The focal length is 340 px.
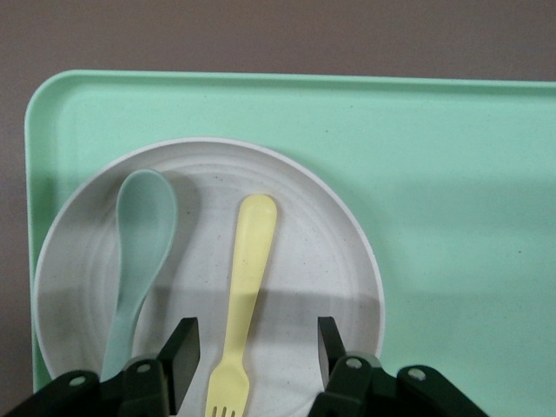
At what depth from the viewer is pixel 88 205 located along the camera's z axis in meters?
0.189

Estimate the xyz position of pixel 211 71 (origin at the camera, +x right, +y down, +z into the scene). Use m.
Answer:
(-0.042, -0.084, 0.203)

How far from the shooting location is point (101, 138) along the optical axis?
207 mm

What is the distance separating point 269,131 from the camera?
0.663ft

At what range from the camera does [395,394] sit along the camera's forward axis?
10.4 cm

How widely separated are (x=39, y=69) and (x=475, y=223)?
0.285 meters

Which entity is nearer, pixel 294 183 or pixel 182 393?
pixel 182 393

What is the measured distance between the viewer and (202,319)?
0.688 ft

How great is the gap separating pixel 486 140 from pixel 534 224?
5.9 cm

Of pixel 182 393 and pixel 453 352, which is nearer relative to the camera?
pixel 182 393

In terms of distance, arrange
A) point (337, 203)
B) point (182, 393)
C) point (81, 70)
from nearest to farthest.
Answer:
point (182, 393) < point (337, 203) < point (81, 70)

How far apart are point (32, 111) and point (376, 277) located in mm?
221

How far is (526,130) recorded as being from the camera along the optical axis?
19.5cm

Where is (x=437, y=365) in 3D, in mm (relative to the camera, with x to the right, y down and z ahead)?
(99, 98, 209)

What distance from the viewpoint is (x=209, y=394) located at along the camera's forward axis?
206 mm

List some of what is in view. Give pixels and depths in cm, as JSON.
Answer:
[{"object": "light-green tray", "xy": [433, 174], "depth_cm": 20.0}, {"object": "speckled beige plate", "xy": [303, 252], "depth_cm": 20.4}, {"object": "muted green spoon", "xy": [140, 244], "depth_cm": 19.3}, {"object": "pale yellow fork", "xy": [248, 278], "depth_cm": 19.9}]

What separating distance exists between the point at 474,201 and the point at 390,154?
58mm

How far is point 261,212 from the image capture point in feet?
0.643
